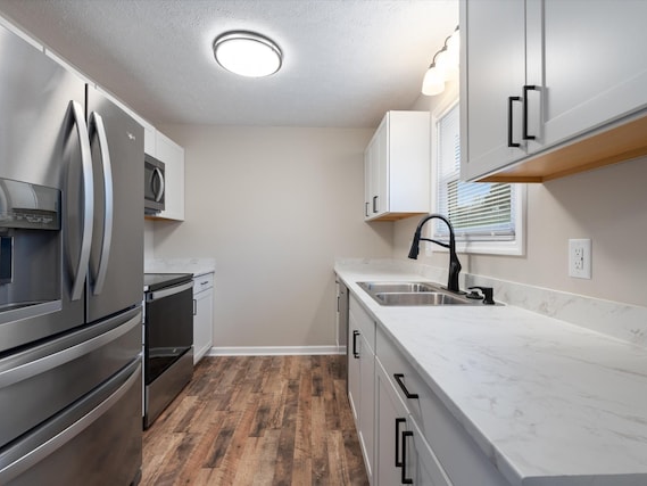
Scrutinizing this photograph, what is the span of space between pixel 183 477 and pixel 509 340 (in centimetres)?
168

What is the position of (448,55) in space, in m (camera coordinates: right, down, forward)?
(0.66, -0.99, 1.69)

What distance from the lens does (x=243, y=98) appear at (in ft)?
9.00

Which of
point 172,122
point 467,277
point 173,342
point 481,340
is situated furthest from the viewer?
point 172,122

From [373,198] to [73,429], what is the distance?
8.06 ft

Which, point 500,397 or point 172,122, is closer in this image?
point 500,397

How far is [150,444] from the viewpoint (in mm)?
1891

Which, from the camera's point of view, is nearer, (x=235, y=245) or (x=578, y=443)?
(x=578, y=443)

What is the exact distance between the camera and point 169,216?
301 centimetres

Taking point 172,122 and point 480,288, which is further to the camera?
point 172,122

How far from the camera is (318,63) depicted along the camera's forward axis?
2.18m

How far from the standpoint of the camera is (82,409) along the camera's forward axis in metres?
1.08

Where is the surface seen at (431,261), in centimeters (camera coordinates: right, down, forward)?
(81, 14, 239)

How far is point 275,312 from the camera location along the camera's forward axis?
343 centimetres

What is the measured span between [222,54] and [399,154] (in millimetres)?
1353

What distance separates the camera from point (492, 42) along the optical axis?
1015 millimetres

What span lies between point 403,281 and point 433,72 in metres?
1.31

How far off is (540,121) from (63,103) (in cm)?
136

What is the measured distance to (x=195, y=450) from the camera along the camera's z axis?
1839 millimetres

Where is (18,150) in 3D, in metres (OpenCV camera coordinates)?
(-0.80, -0.24, 0.85)

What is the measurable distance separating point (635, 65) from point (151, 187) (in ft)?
8.96

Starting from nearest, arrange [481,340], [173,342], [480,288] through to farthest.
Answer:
[481,340]
[480,288]
[173,342]

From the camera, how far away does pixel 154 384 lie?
6.84 ft
